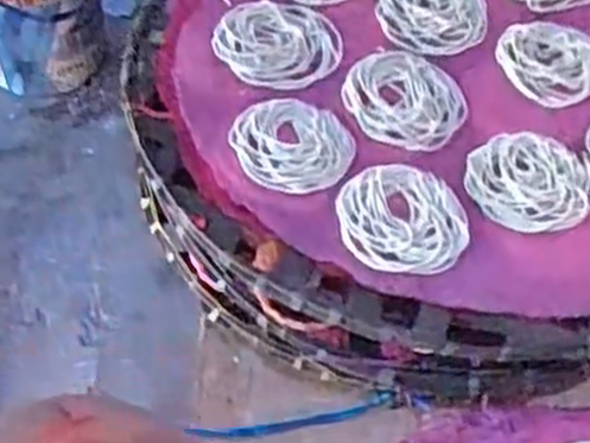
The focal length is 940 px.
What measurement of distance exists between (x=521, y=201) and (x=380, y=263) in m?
0.09

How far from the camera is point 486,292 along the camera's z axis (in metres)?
0.50

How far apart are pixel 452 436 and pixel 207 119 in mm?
240

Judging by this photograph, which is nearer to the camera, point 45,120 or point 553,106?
point 553,106

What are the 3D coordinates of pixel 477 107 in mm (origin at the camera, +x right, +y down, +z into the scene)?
(116, -72, 599)

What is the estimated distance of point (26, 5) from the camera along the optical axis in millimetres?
2040

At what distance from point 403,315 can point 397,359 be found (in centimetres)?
3.1

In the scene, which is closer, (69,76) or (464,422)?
(464,422)

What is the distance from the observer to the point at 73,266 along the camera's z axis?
1.89 m

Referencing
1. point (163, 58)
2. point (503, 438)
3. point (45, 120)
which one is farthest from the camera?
point (45, 120)

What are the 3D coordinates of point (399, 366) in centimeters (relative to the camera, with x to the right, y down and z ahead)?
(5.7, 7.9, 51.3)

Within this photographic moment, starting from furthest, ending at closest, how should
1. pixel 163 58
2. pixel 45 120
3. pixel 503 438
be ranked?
pixel 45 120
pixel 163 58
pixel 503 438

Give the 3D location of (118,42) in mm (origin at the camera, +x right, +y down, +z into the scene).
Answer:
(-392, -398, 2070)

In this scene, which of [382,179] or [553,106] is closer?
[382,179]

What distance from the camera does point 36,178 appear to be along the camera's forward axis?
1942mm

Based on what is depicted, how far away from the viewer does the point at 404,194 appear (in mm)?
536

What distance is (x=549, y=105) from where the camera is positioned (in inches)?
23.45

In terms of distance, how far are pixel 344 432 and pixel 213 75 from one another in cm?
23.9

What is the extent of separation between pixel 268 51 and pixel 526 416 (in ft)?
0.92

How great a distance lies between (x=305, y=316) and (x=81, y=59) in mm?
1788

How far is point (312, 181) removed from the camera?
1.776 feet

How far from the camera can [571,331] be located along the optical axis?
0.50m

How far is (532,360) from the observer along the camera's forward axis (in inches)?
19.53
